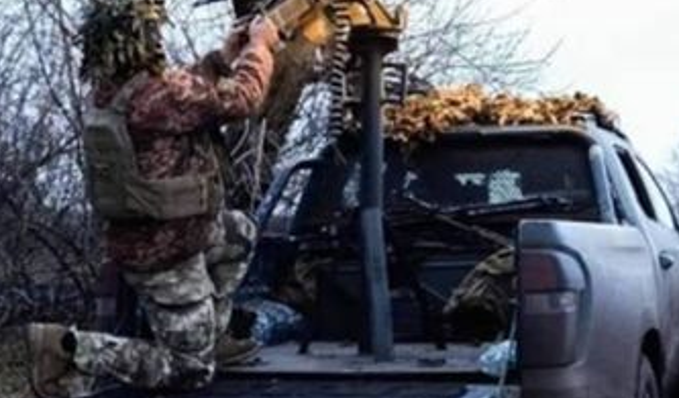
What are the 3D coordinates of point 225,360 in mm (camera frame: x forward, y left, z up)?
(5619, 450, -637)

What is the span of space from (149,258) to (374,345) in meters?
1.17

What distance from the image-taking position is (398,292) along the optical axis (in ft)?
21.4

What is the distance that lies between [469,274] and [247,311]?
3.37 feet

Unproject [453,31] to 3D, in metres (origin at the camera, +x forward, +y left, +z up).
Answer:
(13.12, -1.08, 1.58)

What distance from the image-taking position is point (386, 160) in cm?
689

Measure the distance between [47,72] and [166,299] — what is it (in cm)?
430

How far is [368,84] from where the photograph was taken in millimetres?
6261

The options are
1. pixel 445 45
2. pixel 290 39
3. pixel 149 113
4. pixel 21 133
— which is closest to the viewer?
pixel 149 113

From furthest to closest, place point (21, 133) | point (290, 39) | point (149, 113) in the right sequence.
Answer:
1. point (21, 133)
2. point (290, 39)
3. point (149, 113)

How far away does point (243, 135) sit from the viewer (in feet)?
31.0

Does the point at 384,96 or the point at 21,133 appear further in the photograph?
the point at 21,133

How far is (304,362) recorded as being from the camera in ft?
18.9

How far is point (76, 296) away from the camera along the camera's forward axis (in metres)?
9.29

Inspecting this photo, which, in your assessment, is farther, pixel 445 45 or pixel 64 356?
pixel 445 45

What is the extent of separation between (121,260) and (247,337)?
112 cm

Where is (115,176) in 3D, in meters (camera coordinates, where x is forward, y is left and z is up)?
(5.11, 0.81, 0.08)

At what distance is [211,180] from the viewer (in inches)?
209

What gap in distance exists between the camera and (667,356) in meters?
6.41

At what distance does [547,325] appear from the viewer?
4.87m

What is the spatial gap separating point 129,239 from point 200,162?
0.39 m

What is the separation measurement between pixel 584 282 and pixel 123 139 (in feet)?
5.69

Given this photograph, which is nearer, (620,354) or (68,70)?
(620,354)
